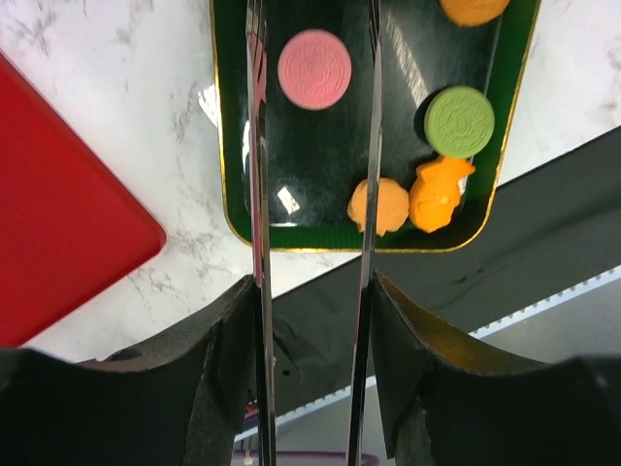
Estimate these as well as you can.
Query: Setting something down next to the green cookie at x=460, y=120 but not between the green cookie at x=460, y=120 and the pink cookie at x=313, y=62, which side of the green cookie at x=460, y=120 should it go, left or right?
Result: right
Query: If the green cookie at x=460, y=120's image x-coordinate (increasing rightward) were mistakenly reported using the pink cookie at x=313, y=62's, would the value be too large or too small?
Result: too small
